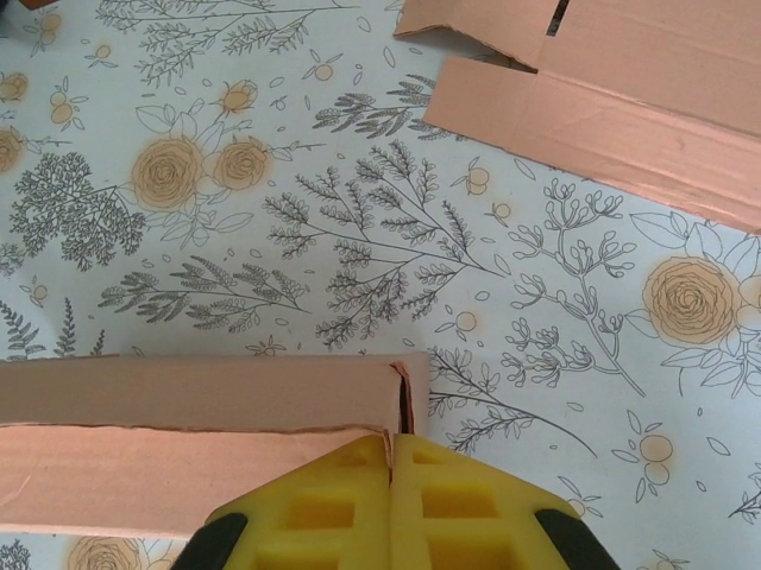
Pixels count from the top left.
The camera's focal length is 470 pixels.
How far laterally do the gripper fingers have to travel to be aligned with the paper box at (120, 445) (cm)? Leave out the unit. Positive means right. -6.0
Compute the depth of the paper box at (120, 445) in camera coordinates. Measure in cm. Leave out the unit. 10.3
